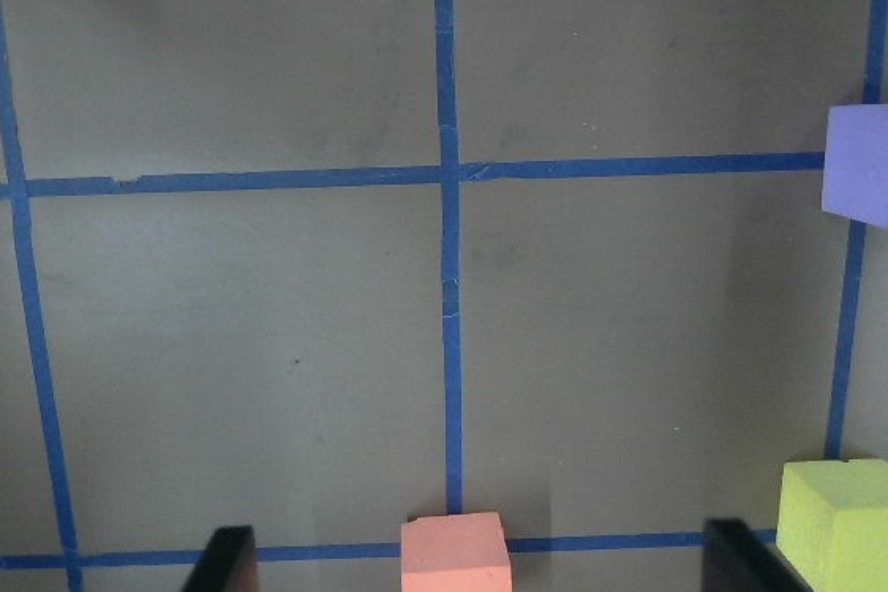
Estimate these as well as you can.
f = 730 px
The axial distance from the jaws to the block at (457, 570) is 23.4 centimeters.
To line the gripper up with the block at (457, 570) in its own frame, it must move 13.3 centimeters down.
